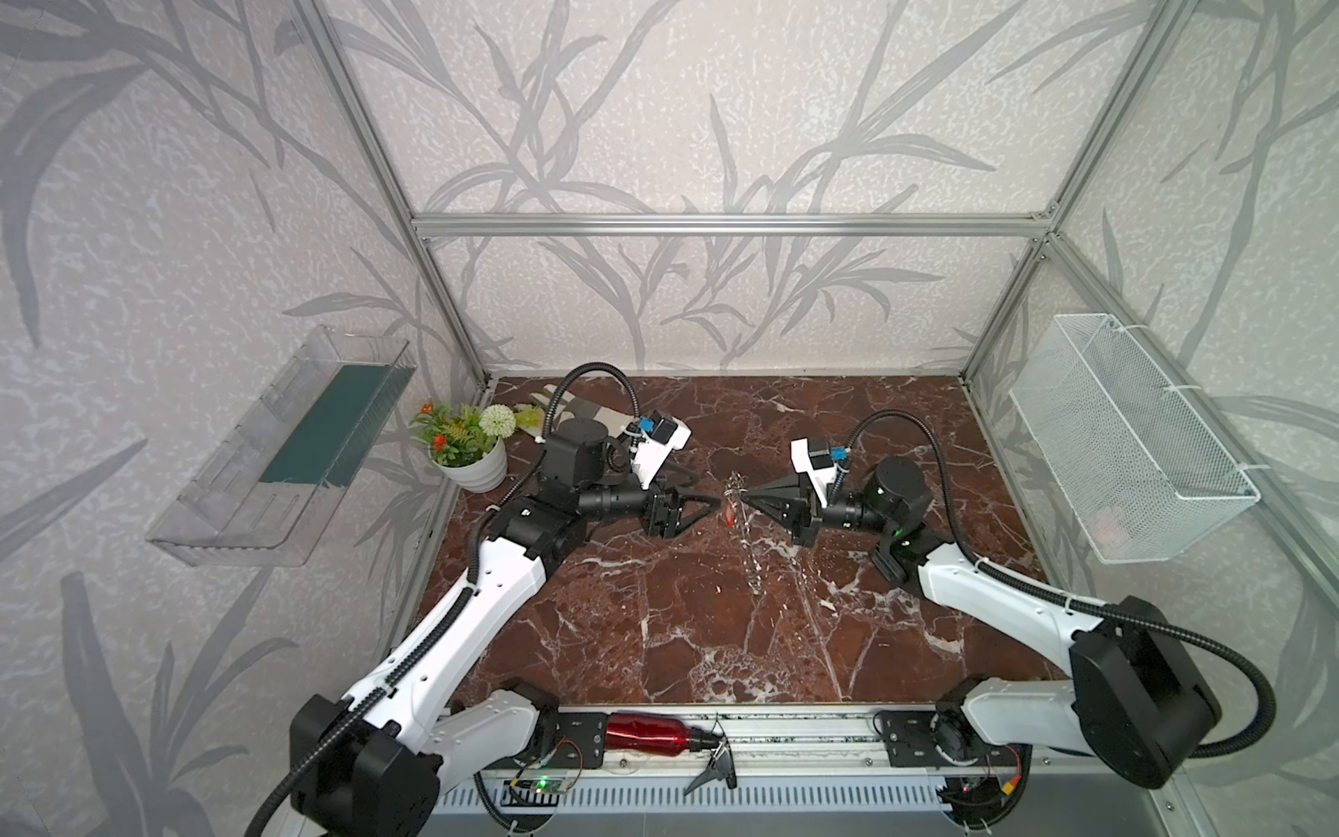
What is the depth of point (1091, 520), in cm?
76.4
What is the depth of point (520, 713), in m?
0.616
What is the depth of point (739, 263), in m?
1.063
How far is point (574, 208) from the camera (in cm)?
96.7
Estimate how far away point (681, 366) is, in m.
1.267
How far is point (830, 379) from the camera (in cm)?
124.5
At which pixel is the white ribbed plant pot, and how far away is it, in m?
(482, 476), 0.974 m
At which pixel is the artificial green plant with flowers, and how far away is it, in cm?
(459, 434), 88.4 cm
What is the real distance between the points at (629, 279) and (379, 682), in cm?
85.5
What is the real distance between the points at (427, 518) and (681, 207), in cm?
80.2
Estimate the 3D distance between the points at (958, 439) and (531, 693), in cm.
95.9
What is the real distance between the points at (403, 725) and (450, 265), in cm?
90.0
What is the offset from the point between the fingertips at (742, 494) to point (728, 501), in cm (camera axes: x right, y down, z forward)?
-1.9, 1.1, 0.6
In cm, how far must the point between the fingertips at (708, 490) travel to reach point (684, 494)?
8.3
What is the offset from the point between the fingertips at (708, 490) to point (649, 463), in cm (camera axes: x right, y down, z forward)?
-7.3, -4.3, -7.2
